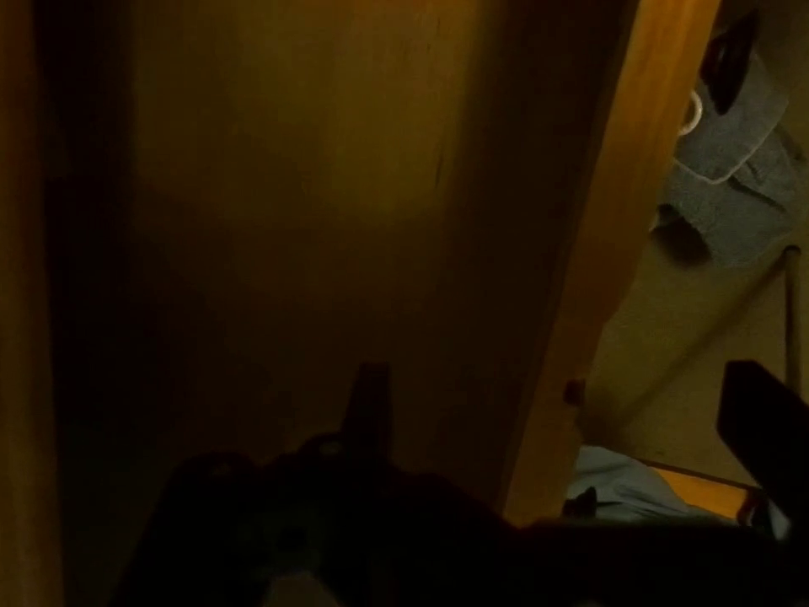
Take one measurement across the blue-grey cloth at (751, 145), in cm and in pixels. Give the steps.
Real size: about 19.0 cm
Opposite edges: (716, 262), (771, 80)
Size in pixels = sqrt((771 - 716)^2 + (262 - 80)^2) = 190 px
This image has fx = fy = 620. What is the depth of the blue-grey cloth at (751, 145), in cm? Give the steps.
Depth = focal length * real size / size in pixels = 620 * 19.0 / 190 = 62.0 cm
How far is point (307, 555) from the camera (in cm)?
11.7
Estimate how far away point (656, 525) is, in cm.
9.8
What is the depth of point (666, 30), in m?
0.120
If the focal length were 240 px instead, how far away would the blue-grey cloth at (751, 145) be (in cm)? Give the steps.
Depth = focal length * real size / size in pixels = 240 * 19.0 / 190 = 24.0 cm
